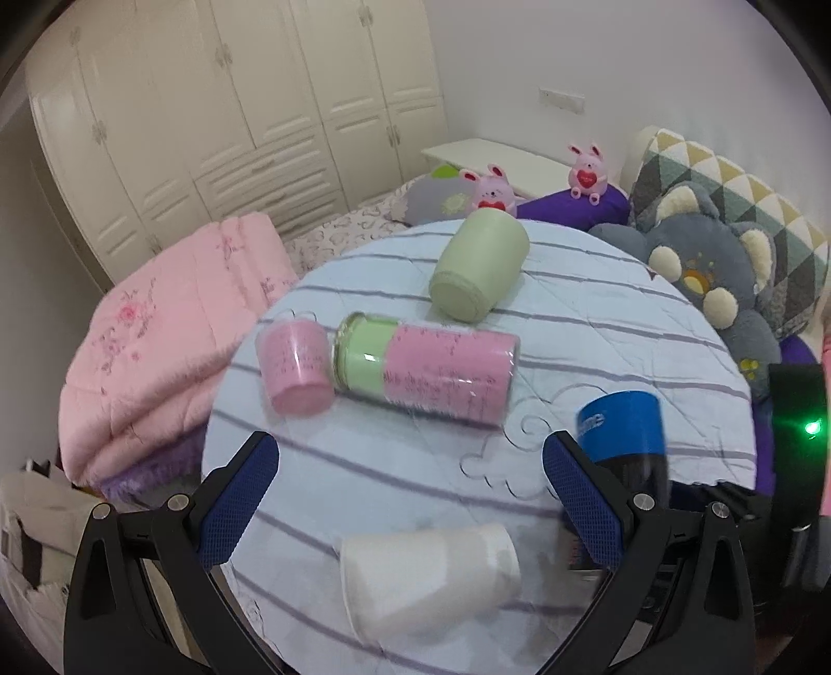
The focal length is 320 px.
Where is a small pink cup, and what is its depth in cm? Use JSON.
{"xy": [296, 374], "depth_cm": 24.1}
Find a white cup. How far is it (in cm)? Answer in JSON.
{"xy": [431, 577], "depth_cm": 12.0}
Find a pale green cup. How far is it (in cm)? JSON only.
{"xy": [481, 270], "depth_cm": 27.5}
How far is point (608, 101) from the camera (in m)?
0.754
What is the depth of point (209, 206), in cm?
142.7
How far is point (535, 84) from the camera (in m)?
0.997
